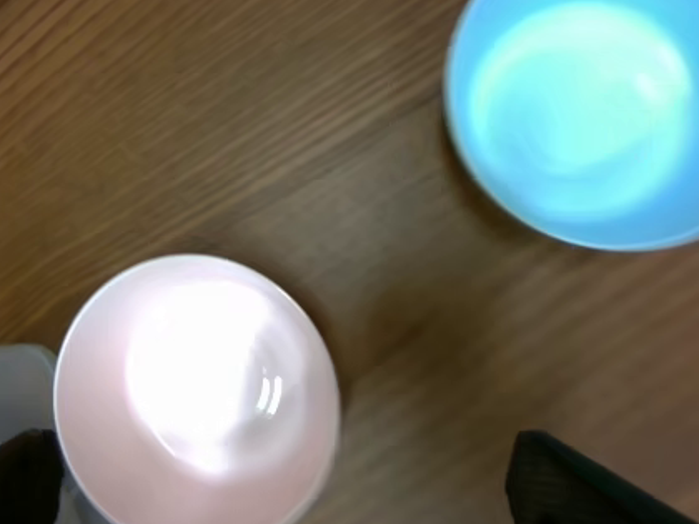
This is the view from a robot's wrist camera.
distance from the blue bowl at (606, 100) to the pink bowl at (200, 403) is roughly 22.5 cm
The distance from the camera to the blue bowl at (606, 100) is 24.6 cm.
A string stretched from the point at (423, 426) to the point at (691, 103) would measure 17.6 cm.
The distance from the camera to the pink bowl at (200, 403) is 24.9 cm.
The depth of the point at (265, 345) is 24.9 cm.
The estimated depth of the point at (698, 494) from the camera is 24.5 cm.
